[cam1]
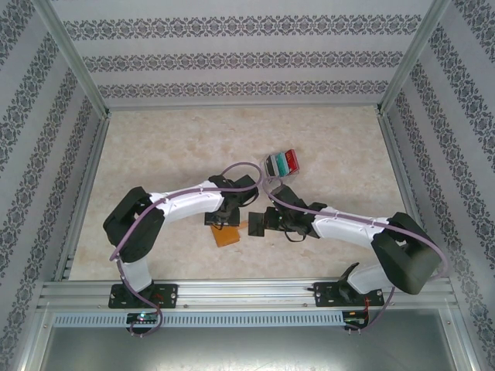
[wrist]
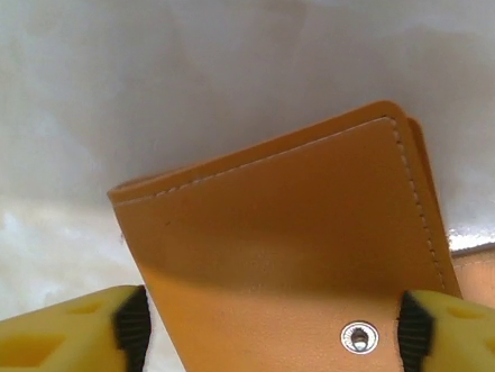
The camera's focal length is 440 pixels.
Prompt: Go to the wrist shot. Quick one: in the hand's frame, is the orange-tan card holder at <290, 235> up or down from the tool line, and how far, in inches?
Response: up by 0.4 inches

